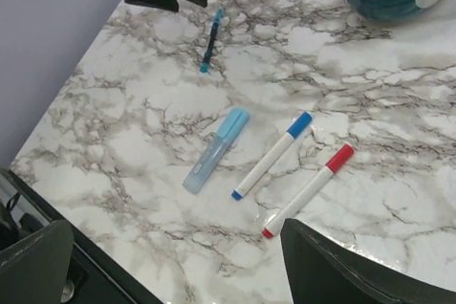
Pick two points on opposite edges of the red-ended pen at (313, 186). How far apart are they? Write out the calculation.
Actual size ≈ 12.3 cm
Endpoints: (264, 236), (352, 147)
Size in pixels = √((352 − 264)² + (236 − 147)²) = 125 px
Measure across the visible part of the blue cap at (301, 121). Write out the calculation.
Actual size ≈ 3.0 cm
Endpoints: (290, 134), (309, 114)
Size in pixels = √((309 − 290)² + (134 − 114)²) = 28 px
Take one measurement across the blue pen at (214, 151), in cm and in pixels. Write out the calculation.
Actual size ≈ 11.6 cm
Endpoints: (188, 189), (243, 110)
Size in pixels = √((243 − 188)² + (189 − 110)²) = 96 px
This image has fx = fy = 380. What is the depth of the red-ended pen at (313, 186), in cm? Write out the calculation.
Depth = focal length × actual size ÷ size in pixels = 380 × 12.3 ÷ 125 = 37.4 cm
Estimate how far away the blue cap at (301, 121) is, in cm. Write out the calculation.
Depth = focal length × actual size ÷ size in pixels = 380 × 3.0 ÷ 28 = 40.7 cm
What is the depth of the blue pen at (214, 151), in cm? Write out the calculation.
Depth = focal length × actual size ÷ size in pixels = 380 × 11.6 ÷ 96 = 45.9 cm
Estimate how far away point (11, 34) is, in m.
0.672
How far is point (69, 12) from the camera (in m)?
0.728
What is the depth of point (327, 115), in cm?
40.6
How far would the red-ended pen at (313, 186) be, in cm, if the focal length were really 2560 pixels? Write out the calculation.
Depth = focal length × actual size ÷ size in pixels = 2560 × 12.3 ÷ 125 = 251.9 cm
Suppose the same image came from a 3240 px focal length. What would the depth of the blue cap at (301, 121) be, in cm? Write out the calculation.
Depth = focal length × actual size ÷ size in pixels = 3240 × 3.0 ÷ 28 = 347.1 cm
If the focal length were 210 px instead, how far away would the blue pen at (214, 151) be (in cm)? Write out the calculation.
Depth = focal length × actual size ÷ size in pixels = 210 × 11.6 ÷ 96 = 25.4 cm
